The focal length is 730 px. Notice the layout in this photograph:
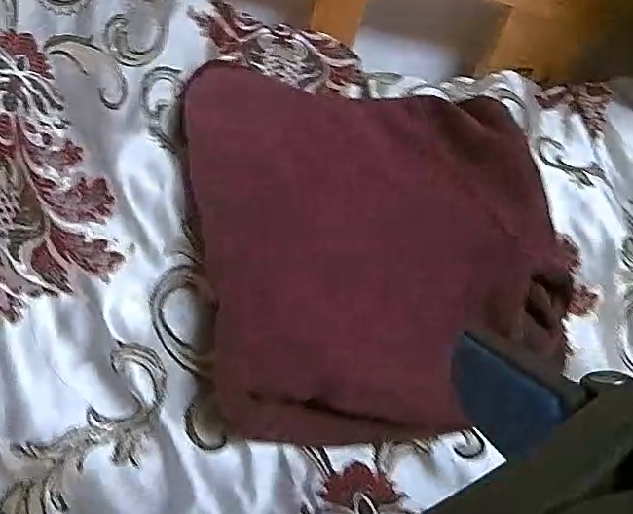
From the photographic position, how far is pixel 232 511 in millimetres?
313

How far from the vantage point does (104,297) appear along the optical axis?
1.223ft

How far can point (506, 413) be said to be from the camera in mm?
127

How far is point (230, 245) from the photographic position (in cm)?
40.4

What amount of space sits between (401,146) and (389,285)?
0.391 feet

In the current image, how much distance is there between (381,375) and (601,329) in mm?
203

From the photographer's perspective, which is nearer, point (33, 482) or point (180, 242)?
point (33, 482)

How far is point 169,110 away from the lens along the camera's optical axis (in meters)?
0.49

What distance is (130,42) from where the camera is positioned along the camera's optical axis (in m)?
0.49

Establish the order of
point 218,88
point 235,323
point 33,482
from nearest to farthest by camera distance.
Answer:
1. point 33,482
2. point 235,323
3. point 218,88

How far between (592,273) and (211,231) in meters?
0.28

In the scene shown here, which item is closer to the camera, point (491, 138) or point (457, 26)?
point (491, 138)

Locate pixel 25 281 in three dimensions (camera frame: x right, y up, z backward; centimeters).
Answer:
(-14.1, -1.5, -33.8)

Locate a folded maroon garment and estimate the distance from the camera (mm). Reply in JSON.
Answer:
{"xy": [365, 258], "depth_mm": 434}

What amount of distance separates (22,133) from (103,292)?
10.3 cm

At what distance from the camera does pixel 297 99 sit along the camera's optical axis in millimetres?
519

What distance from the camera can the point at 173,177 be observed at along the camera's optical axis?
449 millimetres

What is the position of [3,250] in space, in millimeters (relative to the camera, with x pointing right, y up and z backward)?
(-155, 1, -340)
